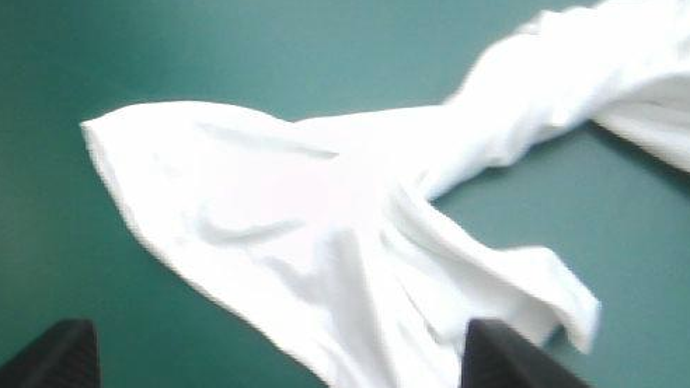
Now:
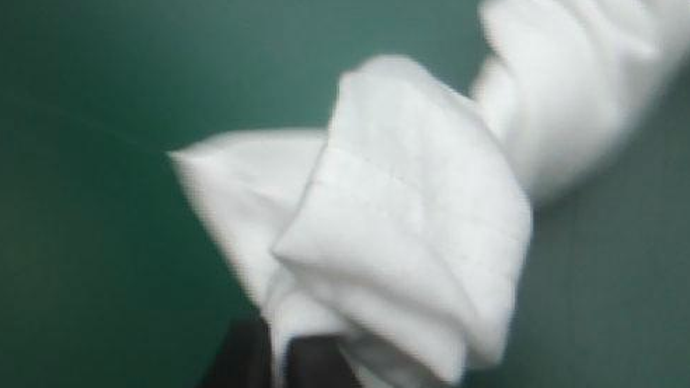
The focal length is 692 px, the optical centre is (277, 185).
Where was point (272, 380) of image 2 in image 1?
on the gripper
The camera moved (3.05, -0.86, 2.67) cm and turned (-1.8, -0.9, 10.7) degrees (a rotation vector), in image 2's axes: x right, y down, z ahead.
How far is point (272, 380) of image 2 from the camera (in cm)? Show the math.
Match in image 1: it moves with the camera, so can't triangulate
Depth ~ 10.3 cm
